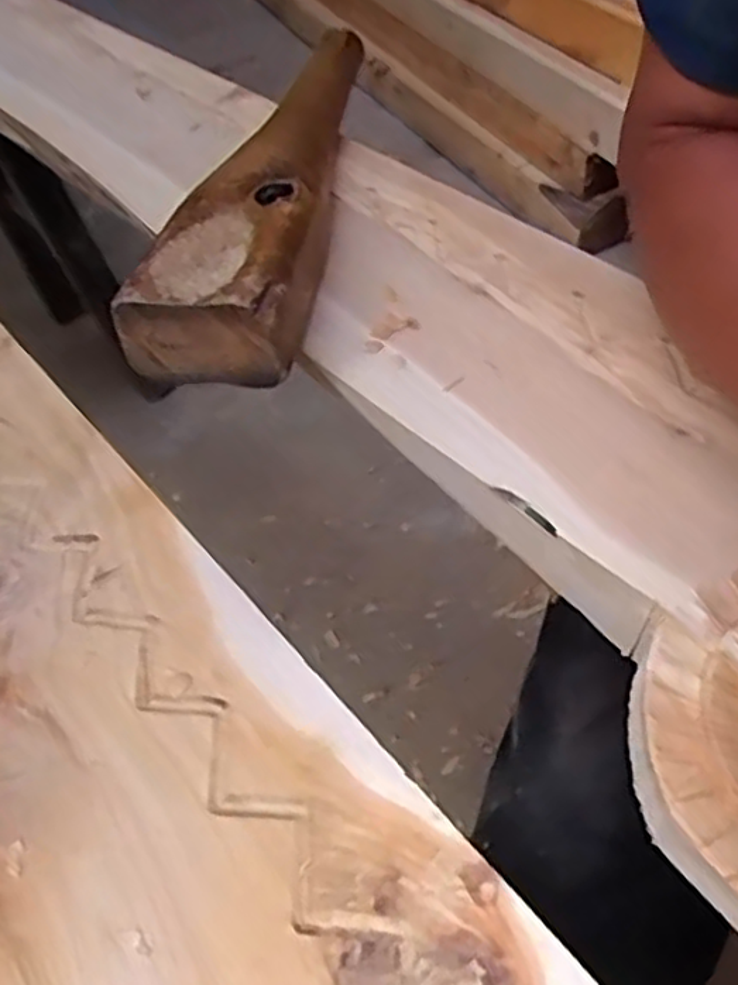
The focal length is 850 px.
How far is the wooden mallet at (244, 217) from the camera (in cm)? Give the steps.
Edges: (360, 38), (127, 364)
True span ~ 19.7 cm
Span in pixels = sqrt((360 - 127)**2 + (364 - 38)**2) = 401 px
Depth = focal length * true span / span in pixels = 850 * 19.7 / 401 = 41.8 cm
